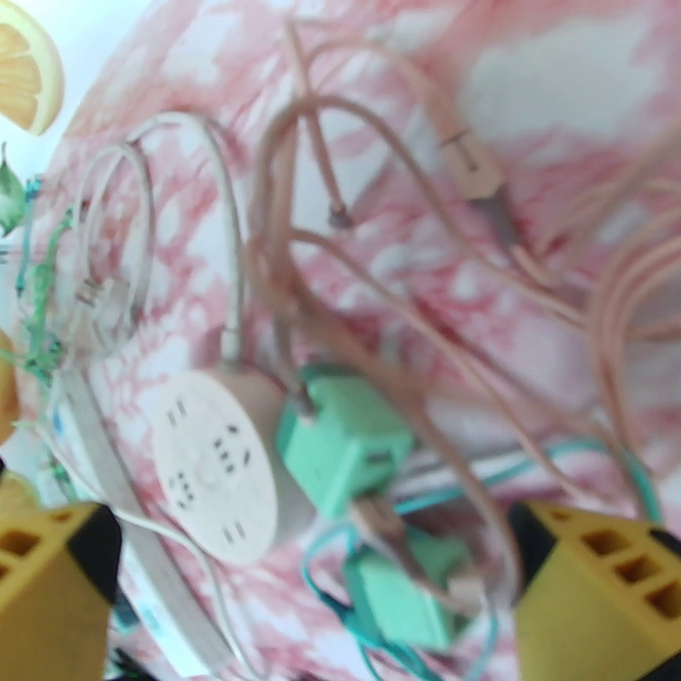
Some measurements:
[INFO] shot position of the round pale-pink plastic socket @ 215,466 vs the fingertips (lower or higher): higher
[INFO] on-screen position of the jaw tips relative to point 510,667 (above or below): above
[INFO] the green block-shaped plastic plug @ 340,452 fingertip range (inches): 1.8
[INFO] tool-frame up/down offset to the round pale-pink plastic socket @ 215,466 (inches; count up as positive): -2.5
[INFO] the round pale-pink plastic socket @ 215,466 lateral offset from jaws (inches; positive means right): -1.9
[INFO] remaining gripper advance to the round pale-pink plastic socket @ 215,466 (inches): 3.3
